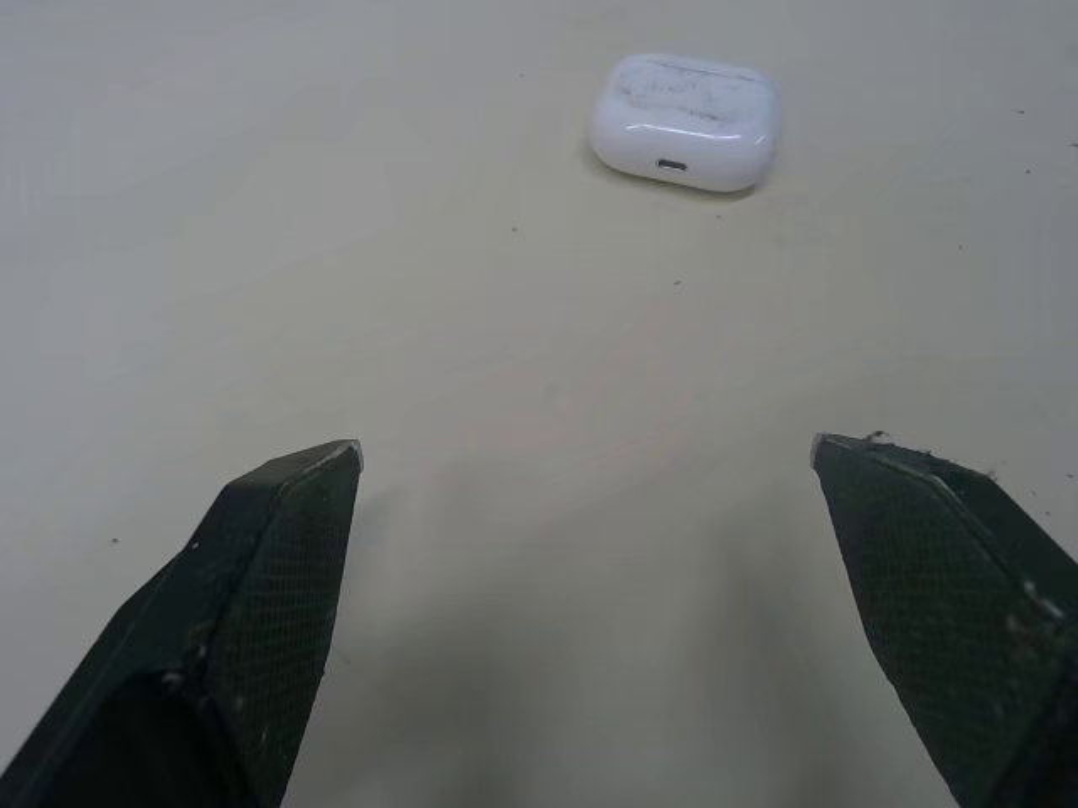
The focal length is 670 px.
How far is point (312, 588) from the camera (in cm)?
7.8
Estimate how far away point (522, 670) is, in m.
0.103
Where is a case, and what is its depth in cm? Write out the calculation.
Pixel: (683, 123)
Opposite edges: (595, 103), (775, 139)
Span in the image = sqrt((775 - 595)^2 + (139 - 103)^2) = 184 px
Physical span ≈ 4.6 cm
Depth = focal length * physical span / span in the image = 670 * 4.6 / 184 = 16.7 cm
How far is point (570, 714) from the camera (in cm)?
10.1
